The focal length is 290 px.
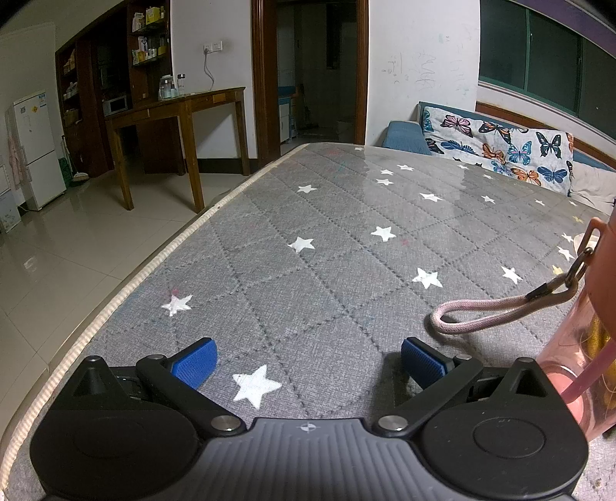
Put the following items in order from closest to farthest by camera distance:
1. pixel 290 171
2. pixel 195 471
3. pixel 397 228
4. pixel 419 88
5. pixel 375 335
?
pixel 195 471, pixel 375 335, pixel 397 228, pixel 290 171, pixel 419 88

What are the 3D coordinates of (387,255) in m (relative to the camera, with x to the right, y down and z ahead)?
(0.065, -0.014, 0.238)

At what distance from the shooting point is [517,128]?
131.5cm

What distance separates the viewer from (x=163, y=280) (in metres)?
0.21

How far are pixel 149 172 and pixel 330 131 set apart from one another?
246.9cm

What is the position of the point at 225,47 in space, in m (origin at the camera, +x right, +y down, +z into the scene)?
(-0.691, -1.812, 1.721)

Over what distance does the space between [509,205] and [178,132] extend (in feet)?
8.93

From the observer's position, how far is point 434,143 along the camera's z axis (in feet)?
4.98

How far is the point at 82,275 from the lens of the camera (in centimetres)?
131.4

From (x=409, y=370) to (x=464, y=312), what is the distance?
82 mm

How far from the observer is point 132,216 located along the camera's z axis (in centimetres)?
185.8

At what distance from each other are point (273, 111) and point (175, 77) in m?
1.01

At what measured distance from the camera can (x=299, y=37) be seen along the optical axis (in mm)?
3121

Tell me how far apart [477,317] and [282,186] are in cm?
28.1

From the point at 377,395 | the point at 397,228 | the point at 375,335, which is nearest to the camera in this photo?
the point at 377,395

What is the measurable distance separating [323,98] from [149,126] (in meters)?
2.48

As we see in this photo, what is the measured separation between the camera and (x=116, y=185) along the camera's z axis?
8.226 ft

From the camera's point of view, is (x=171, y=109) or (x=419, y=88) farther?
(x=419, y=88)

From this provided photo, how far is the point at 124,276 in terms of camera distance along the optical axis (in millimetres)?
1310

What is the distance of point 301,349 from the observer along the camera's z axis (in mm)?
164

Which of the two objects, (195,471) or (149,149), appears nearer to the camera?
(195,471)

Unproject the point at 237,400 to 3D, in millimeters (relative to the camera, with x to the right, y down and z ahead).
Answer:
(-39, 68, 137)

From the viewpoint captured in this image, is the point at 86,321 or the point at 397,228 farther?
the point at 397,228
